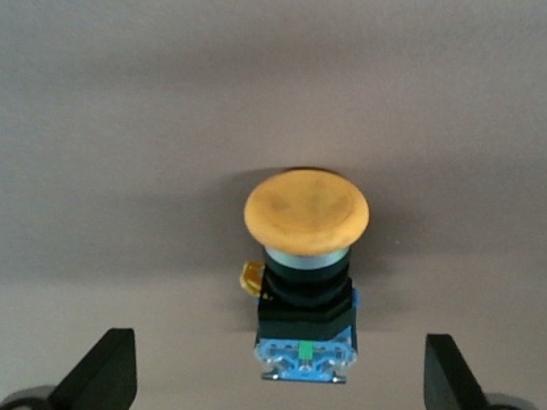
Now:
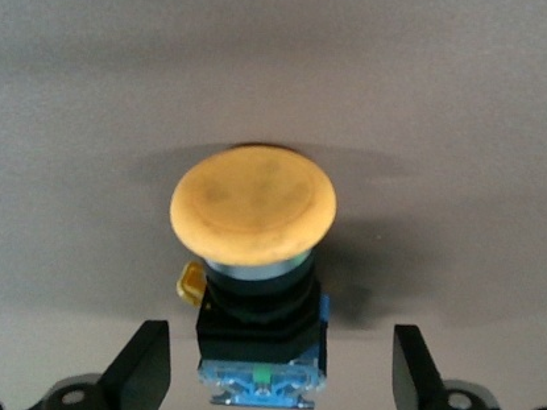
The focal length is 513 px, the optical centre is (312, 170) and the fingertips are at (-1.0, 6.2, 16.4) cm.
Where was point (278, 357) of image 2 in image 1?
[321, 335]
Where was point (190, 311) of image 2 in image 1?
[248, 299]
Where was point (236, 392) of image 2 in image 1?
[283, 368]
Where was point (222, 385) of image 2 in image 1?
[272, 362]
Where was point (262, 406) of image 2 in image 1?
[303, 381]
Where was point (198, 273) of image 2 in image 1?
[255, 271]
